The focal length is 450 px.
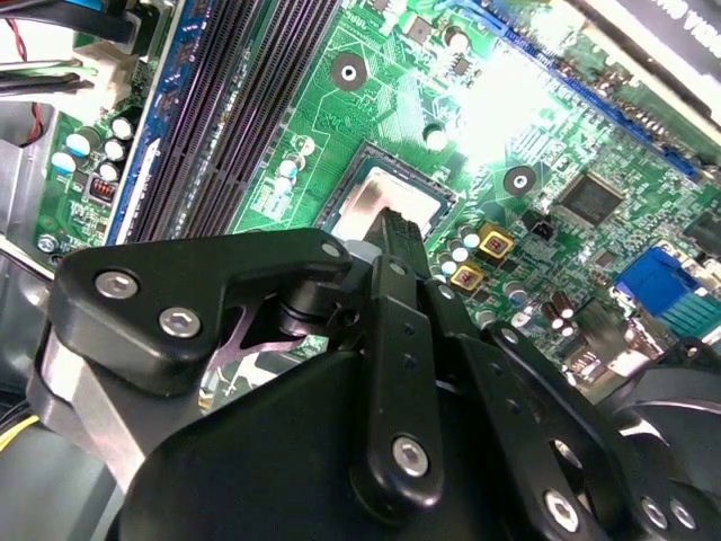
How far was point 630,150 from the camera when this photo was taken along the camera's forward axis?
163 millimetres

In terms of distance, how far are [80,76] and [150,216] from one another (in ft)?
0.183

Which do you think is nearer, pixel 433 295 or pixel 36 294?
pixel 433 295

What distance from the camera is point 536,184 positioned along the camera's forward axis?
170 mm

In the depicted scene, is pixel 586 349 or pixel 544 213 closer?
pixel 544 213

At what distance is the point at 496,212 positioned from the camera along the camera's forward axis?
0.176 meters

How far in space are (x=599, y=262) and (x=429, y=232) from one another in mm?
76

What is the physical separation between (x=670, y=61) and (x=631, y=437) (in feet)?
0.424

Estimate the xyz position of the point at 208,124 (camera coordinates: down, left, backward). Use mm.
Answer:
(-49, 52, -152)

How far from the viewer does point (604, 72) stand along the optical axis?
98mm

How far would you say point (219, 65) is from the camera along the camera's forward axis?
0.465 ft

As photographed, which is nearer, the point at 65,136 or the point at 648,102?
the point at 648,102

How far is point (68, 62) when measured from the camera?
122 millimetres

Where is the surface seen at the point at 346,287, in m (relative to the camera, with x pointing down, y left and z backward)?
(0.005, 0.003, -0.112)

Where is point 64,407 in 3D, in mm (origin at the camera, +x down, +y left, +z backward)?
(24, 51, -77)

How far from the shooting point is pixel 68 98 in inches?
4.90

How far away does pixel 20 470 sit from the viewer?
217mm

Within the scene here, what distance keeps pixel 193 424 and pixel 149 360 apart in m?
0.012

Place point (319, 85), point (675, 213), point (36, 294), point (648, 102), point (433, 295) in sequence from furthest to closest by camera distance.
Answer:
point (36, 294)
point (675, 213)
point (319, 85)
point (433, 295)
point (648, 102)

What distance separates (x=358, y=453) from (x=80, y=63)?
0.426ft

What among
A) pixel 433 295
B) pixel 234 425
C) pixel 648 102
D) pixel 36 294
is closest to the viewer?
pixel 234 425

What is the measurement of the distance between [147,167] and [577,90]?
0.466 feet

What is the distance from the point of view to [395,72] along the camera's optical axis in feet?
0.484
